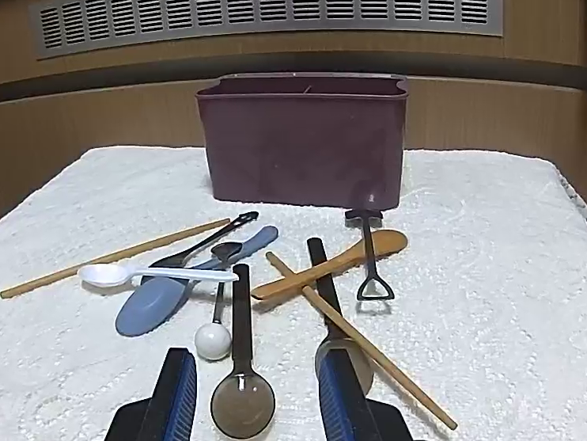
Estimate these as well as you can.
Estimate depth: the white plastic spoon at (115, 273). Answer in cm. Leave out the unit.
35.9
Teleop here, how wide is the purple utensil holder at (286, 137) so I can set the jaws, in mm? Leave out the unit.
178
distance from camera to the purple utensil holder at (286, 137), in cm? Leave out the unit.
42.1
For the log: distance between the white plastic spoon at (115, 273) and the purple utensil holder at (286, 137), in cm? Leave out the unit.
18.7
